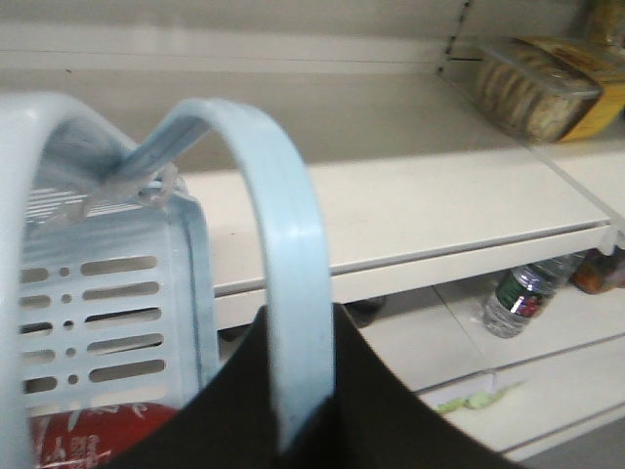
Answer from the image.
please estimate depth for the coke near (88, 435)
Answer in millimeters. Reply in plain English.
I'd estimate 265 mm.

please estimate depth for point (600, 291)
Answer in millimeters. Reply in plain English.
I'd estimate 843 mm.

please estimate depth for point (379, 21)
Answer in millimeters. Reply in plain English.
I'd estimate 650 mm.

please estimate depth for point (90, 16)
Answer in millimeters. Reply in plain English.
I'd estimate 536 mm.

